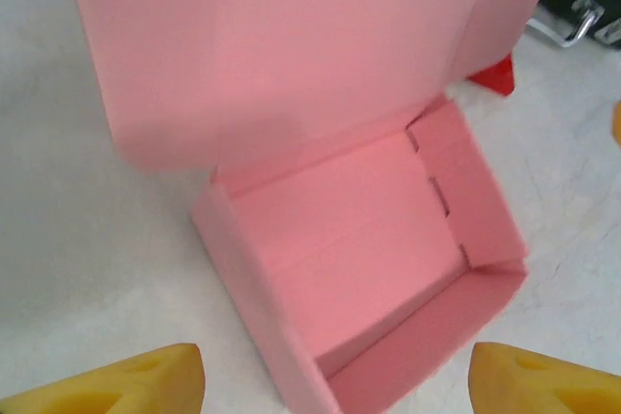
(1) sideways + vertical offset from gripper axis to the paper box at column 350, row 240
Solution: right 10 mm and down 44 mm
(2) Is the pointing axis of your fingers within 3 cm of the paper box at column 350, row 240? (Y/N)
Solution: N
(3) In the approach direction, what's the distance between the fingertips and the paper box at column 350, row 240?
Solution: 131 mm
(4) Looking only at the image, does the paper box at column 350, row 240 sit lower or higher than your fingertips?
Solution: higher
